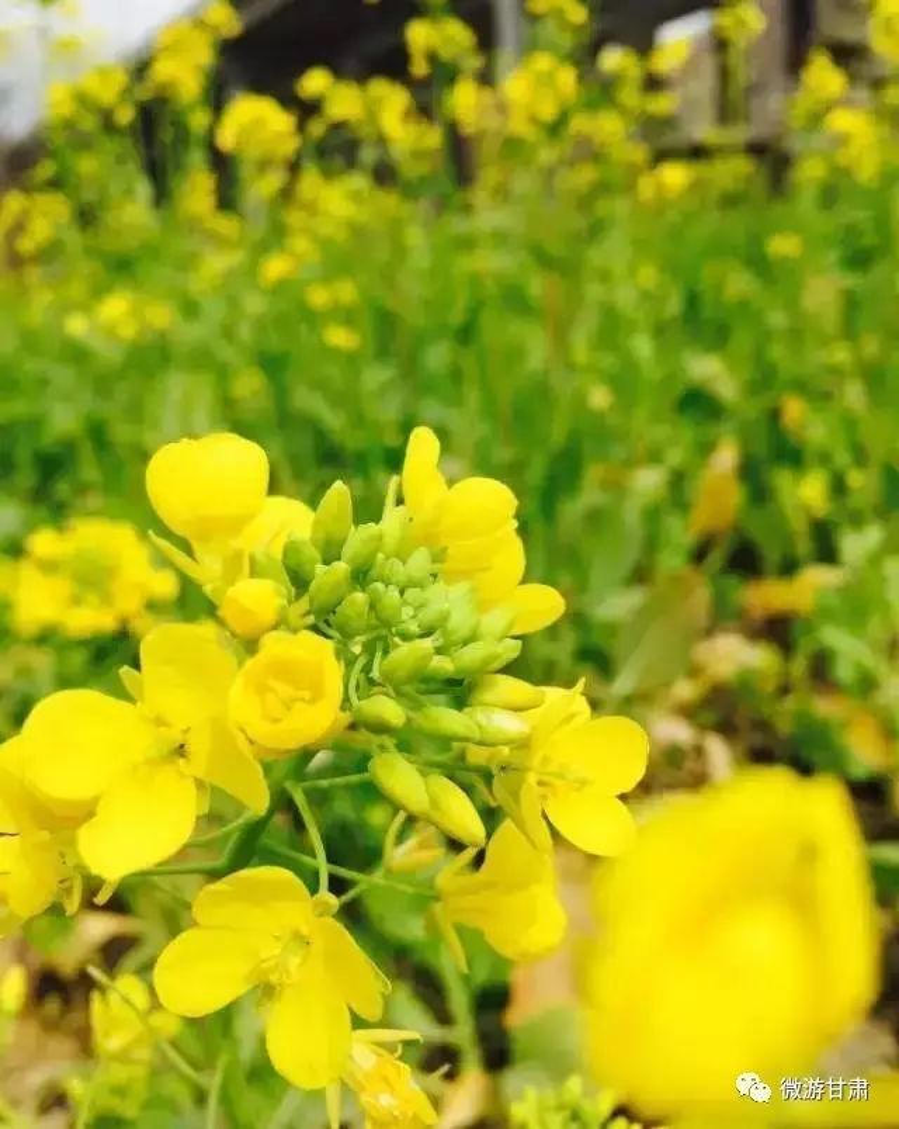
What's the depth of the yellow petal at [309, 1029] in this frame?
0.141 meters
